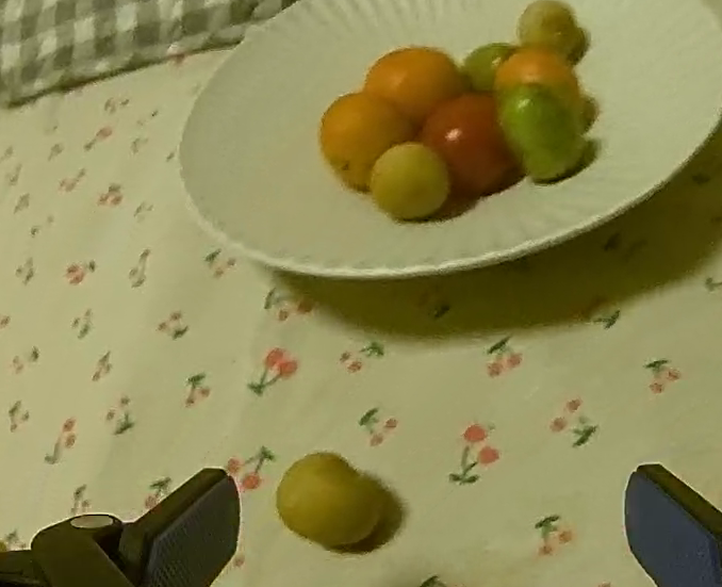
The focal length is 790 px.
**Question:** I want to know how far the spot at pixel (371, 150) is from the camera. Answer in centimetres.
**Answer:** 28.0 cm.

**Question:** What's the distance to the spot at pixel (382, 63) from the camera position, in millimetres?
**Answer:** 307 mm.

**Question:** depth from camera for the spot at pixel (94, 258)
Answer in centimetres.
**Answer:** 34.4 cm.

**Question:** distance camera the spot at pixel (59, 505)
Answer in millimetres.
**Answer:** 256 mm.

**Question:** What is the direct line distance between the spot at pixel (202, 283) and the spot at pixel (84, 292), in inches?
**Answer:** 2.5 in.

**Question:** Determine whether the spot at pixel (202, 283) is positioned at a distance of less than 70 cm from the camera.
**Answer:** Yes.

